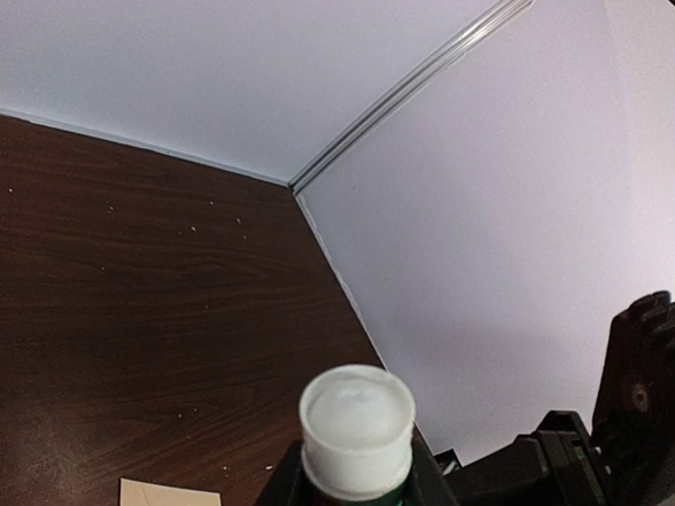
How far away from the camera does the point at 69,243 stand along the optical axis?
0.378 metres

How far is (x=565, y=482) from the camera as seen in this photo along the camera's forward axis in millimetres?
101

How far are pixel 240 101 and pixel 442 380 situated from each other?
65.6cm

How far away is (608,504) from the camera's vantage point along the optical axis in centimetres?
9.0

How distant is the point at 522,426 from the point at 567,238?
36.7cm

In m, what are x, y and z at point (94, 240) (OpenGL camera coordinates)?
(-0.297, 0.016, -0.410)

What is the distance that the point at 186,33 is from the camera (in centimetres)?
47.3

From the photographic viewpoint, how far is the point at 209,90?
0.584m

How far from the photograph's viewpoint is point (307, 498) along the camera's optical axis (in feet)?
0.246

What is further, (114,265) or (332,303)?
(332,303)

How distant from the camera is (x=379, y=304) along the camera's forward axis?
81.7cm

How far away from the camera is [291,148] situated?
0.828m

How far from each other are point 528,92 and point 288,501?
80.5cm

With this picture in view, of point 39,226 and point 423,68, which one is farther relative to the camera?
point 423,68

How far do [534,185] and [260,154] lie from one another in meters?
0.555

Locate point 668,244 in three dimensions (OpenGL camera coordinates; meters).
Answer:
(0.582, 0.017, -0.508)

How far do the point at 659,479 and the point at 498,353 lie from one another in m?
0.670

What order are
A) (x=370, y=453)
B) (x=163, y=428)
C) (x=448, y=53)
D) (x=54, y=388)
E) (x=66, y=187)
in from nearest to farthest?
(x=370, y=453)
(x=54, y=388)
(x=163, y=428)
(x=66, y=187)
(x=448, y=53)

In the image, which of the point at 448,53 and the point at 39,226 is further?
the point at 448,53

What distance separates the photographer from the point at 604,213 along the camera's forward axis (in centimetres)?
58.0

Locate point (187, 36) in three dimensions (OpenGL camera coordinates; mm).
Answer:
(-221, 315, -476)

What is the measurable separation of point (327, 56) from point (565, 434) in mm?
684

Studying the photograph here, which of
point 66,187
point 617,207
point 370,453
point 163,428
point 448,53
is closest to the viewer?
point 370,453
